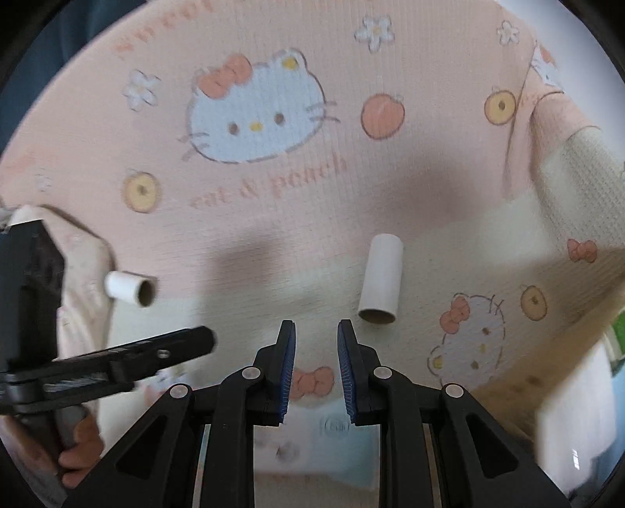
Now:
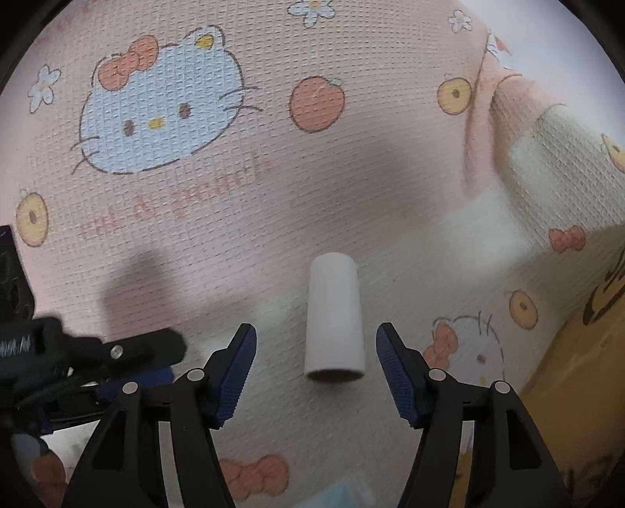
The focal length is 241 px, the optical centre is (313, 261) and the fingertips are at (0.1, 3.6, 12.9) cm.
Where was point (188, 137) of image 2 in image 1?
[282, 138]
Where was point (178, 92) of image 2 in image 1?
[272, 103]
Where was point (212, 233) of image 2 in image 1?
[300, 210]
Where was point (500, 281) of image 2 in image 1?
[518, 275]
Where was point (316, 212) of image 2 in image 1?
[379, 201]
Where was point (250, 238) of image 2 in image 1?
[328, 216]
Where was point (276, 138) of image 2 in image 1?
[351, 142]
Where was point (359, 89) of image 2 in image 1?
[416, 104]
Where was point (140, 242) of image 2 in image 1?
[244, 213]
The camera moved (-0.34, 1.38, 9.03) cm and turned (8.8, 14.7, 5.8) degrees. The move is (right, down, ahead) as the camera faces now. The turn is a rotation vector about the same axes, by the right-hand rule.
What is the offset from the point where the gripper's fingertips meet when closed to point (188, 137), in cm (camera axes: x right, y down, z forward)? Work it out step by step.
In image 1: (282, 138)
Lens distortion: too large to triangulate
Depth ≈ 17.9 cm
Right of the camera ≈ -11.6 cm
Down from the camera ≈ -11.5 cm
Offset = (right, down, depth) - fingertips = (-11.6, -11.5, 17.9) - (0.1, 3.6, 12.9) = (-11.7, -15.1, 5.0) cm
Would the fingertips close on that exact spot? no
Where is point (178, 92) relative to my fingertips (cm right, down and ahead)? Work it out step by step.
In image 1: (272, 103)
Lens distortion: too large to triangulate
Depth ≈ 15.0 cm
Right of the camera ≈ -12.1 cm
Down from the camera ≈ -15.3 cm
Offset = (right, down, depth) - fingertips = (-12.1, -15.3, 15.0) - (0.1, 3.6, 12.9) = (-12.2, -18.9, 2.1) cm
Would the fingertips close on that exact spot? no
